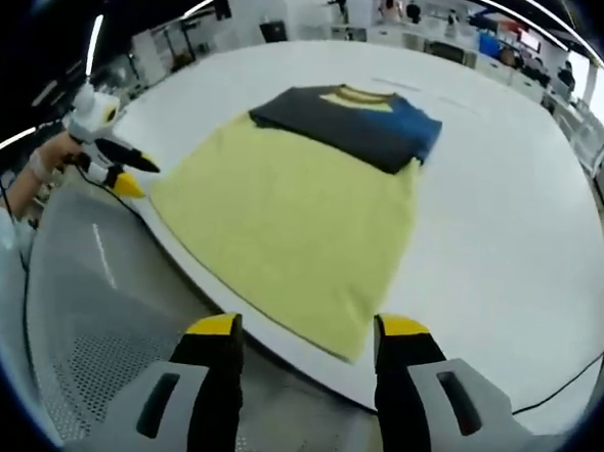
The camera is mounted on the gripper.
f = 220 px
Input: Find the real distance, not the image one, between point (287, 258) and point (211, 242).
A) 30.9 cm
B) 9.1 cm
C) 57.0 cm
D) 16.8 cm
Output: B) 9.1 cm
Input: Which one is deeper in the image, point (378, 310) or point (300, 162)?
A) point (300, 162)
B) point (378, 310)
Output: A) point (300, 162)
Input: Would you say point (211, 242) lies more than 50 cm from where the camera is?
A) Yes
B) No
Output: B) No
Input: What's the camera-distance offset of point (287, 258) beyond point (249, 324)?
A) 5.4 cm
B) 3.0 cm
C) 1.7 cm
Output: B) 3.0 cm
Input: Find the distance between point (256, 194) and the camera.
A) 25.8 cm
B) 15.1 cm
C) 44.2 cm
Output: A) 25.8 cm
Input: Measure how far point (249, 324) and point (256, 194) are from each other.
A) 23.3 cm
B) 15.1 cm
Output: B) 15.1 cm
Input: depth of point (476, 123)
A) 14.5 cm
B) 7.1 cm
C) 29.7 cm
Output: C) 29.7 cm
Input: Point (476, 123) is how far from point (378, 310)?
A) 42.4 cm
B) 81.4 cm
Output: A) 42.4 cm
